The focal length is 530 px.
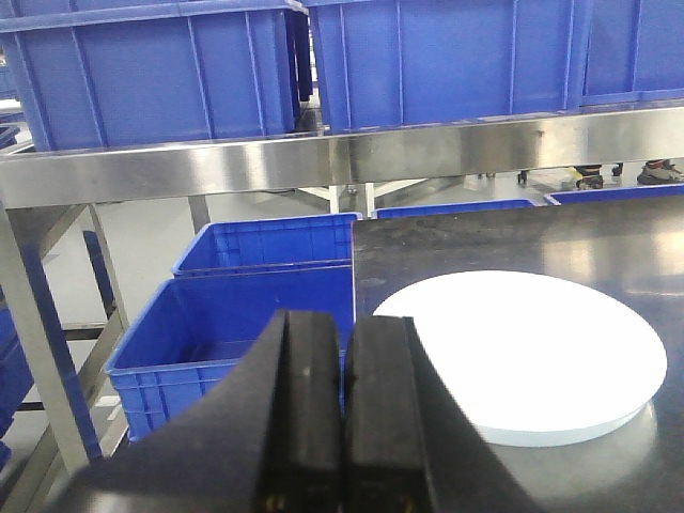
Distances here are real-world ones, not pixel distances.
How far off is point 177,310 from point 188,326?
5.2cm

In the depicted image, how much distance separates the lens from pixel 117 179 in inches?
24.63

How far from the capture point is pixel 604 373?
0.324m

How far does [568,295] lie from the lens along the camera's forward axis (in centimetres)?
39.9

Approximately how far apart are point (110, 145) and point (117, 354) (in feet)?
1.291

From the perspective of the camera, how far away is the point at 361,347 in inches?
3.82

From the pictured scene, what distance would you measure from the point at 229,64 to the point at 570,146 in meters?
0.405

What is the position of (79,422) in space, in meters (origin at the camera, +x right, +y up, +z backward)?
(-0.377, -0.287, -0.801)

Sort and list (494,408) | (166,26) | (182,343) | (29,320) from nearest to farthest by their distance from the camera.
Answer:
(494,408) < (166,26) < (29,320) < (182,343)

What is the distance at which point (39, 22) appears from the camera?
1.965 ft

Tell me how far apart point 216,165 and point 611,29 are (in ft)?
1.825

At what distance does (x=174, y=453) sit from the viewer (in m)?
0.064

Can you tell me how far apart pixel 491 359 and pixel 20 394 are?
108.2 centimetres

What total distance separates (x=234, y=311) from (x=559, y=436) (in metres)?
0.960

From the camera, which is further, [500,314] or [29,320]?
[29,320]

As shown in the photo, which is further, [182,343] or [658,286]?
[182,343]

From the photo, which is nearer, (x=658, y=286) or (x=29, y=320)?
(x=658, y=286)

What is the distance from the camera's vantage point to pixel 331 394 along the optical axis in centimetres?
9.2

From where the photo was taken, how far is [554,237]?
1.768ft

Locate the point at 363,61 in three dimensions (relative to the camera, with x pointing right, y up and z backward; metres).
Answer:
(0.042, 0.207, -0.636)

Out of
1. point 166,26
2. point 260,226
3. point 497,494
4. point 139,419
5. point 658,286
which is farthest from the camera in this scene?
point 260,226

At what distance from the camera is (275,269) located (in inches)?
45.31

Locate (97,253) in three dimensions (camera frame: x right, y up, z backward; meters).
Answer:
(-0.647, -0.059, -1.482)
